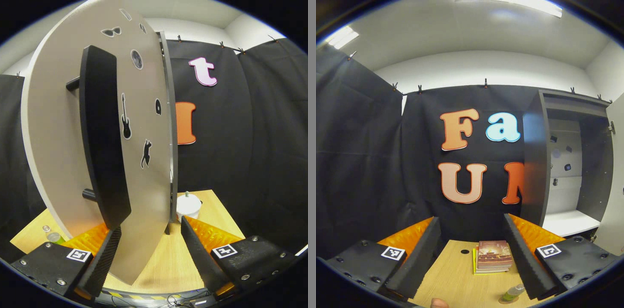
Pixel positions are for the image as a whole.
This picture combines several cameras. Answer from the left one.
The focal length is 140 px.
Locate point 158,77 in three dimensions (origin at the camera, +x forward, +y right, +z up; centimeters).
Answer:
(30.8, 1.5, 22.9)

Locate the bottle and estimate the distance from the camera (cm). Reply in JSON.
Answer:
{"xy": [52, 235], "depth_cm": 34.6}

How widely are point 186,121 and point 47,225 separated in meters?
1.243

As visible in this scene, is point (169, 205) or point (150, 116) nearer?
point (150, 116)

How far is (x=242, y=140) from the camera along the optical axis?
96.1 cm

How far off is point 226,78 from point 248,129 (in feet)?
1.712

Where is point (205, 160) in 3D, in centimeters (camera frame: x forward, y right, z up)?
(102.1, 40.7, -5.4)

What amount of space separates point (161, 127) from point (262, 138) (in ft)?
3.248

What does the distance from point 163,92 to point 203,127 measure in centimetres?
69.6

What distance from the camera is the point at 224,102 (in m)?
0.905

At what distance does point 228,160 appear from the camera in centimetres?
100.8

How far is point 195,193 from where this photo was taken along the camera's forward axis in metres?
1.033

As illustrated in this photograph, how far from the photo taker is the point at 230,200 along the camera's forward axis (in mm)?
1089

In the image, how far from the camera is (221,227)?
570mm

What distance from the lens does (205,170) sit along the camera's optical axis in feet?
3.412

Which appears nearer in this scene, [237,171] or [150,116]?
[150,116]

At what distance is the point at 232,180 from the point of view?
1044 mm

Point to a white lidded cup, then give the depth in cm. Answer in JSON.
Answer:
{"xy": [188, 206], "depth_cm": 62.4}

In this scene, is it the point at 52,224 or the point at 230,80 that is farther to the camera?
the point at 230,80

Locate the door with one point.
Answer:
[60,141]
